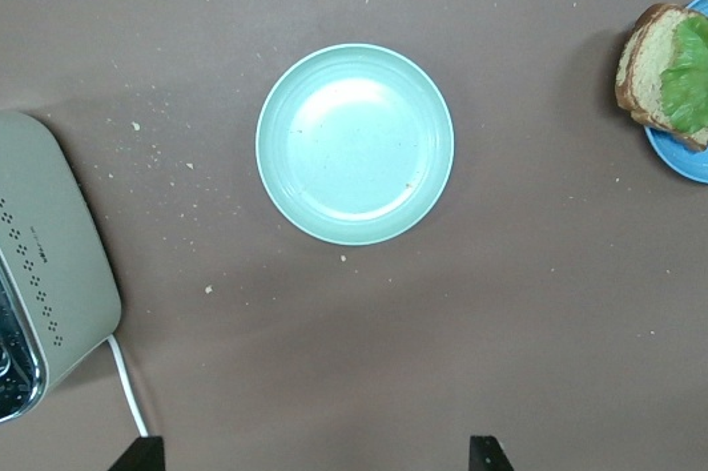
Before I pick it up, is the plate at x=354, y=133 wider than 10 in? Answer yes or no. No
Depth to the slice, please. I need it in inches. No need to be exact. Around 19 in
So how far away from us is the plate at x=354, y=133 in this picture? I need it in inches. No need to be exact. Around 21 in
